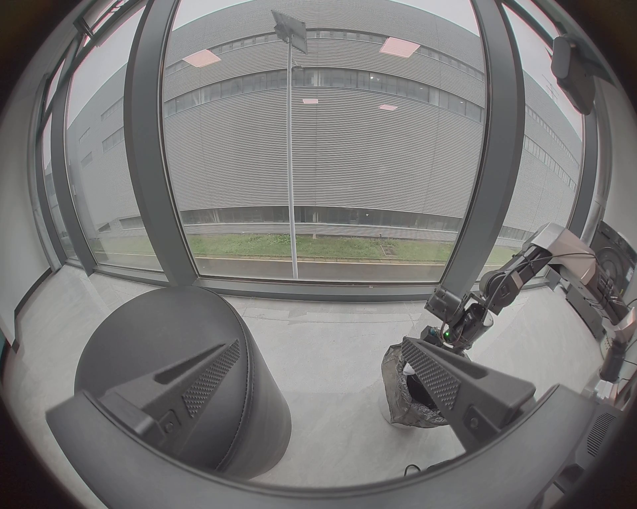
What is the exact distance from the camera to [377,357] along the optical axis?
0.575 meters

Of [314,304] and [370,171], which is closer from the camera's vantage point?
[370,171]

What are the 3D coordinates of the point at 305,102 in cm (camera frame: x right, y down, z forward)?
(-4.7, -54.4, 48.3)

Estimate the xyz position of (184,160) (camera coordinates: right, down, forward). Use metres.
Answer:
(-0.585, -0.419, 0.570)

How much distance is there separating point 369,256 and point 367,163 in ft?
1.366

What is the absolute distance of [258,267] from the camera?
84.5 centimetres

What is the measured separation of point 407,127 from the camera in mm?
506

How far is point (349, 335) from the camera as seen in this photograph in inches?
26.17

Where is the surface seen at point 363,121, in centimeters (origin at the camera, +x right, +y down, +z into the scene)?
(15.9, -48.5, 51.0)

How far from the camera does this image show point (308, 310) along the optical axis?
0.779 meters

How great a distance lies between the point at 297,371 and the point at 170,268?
740 mm

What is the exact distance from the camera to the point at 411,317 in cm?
72.7

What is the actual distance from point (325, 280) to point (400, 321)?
1.341 ft

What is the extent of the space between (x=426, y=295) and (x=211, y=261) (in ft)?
3.788

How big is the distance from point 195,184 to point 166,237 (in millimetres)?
280

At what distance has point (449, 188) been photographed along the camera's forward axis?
0.609 meters

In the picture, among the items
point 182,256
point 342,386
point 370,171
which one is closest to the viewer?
point 342,386

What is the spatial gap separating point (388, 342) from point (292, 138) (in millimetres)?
877

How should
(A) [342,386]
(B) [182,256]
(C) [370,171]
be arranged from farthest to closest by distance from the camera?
1. (B) [182,256]
2. (C) [370,171]
3. (A) [342,386]

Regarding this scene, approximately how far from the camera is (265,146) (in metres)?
0.565

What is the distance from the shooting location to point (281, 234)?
752 mm

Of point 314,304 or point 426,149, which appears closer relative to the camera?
point 426,149

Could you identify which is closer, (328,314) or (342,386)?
(342,386)
